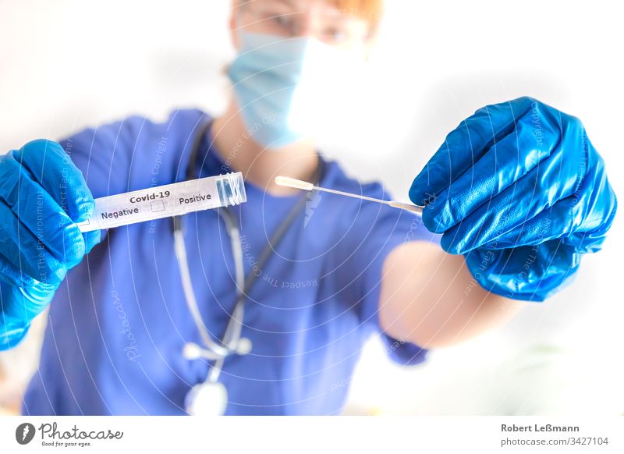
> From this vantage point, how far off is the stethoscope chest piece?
0.780 m
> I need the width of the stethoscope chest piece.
0.045 m
